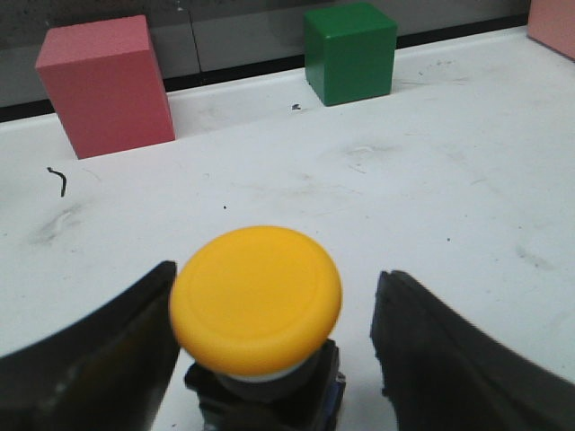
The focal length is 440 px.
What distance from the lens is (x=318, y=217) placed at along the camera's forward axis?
0.719ft

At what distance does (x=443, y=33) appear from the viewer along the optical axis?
374 millimetres

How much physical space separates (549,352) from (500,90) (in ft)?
0.66

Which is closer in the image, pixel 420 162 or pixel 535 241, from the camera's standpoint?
pixel 535 241

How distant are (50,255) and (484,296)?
194 millimetres

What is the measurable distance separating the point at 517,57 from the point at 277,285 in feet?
1.07

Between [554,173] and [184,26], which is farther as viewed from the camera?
[184,26]

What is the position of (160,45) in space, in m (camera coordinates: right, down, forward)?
(-0.090, -0.106, 0.313)

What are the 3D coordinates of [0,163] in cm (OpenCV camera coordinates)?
(-17.6, -1.9, 27.1)

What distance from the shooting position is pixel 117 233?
219 millimetres

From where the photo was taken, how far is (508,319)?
17.0cm

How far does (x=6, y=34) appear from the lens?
0.28 metres

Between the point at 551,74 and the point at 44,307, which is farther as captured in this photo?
the point at 551,74

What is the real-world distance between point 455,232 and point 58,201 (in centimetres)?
20.5

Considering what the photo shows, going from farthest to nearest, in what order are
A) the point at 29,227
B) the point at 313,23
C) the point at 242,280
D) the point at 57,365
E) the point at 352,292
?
the point at 313,23 → the point at 29,227 → the point at 352,292 → the point at 242,280 → the point at 57,365

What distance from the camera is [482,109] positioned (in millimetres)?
287

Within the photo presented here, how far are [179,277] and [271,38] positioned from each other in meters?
0.27

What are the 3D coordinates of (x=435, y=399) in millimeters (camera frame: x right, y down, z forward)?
(28, 39, 86)

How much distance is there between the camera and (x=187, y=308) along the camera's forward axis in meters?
0.09

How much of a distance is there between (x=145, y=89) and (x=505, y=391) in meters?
0.24

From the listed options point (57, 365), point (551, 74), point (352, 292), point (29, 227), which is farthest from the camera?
point (551, 74)

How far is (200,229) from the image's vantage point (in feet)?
0.71

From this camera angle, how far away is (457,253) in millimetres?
196
